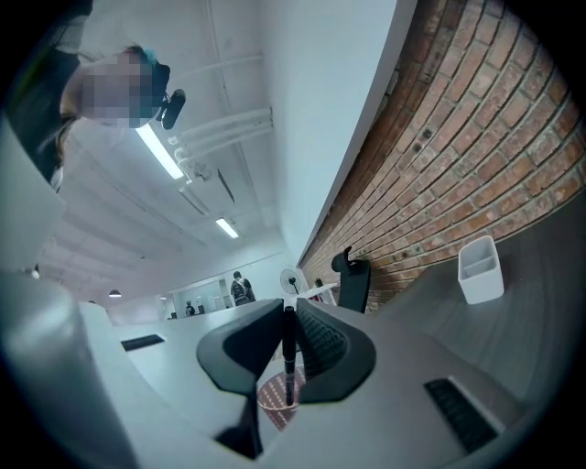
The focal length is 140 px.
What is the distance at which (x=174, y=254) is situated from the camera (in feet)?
15.812

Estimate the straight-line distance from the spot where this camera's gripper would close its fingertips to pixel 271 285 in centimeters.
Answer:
482.1

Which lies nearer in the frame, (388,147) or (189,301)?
(388,147)

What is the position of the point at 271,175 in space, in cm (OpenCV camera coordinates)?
(-46.4, -122.9, 285.1)

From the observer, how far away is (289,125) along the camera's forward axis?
1.110 metres

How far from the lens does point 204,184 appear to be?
1992 millimetres

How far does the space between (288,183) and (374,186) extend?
135.1cm

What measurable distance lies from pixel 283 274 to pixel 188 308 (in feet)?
15.754

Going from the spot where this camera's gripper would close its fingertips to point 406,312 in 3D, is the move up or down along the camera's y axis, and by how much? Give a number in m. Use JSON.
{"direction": "down", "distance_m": 0.177}

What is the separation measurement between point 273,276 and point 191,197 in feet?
11.541

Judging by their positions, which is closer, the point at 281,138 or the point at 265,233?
the point at 281,138

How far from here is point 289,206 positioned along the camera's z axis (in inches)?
91.28

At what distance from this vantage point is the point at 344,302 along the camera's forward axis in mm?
1015

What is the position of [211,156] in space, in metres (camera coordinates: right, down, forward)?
(-1.422, -1.320, 2.020)

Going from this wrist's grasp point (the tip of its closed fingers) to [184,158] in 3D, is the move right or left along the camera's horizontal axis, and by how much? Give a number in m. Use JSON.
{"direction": "left", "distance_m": 1.421}

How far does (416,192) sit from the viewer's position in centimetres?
47.9

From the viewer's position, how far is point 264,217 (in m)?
4.360

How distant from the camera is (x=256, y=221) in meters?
4.594

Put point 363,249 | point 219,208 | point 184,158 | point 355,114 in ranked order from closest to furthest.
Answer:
point 355,114 < point 363,249 < point 184,158 < point 219,208

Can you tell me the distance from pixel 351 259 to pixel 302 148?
43.07 inches

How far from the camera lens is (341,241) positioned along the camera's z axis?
4.360 ft

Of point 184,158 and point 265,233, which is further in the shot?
point 265,233

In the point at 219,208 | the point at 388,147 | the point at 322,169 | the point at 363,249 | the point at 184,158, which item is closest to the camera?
the point at 388,147

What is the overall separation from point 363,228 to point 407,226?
35.7 centimetres

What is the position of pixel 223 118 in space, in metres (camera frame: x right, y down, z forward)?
(-0.813, -1.338, 1.256)

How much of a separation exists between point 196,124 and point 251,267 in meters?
4.358

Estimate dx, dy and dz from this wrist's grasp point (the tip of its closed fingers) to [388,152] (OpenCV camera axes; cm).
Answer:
(46.6, -43.5, 42.4)
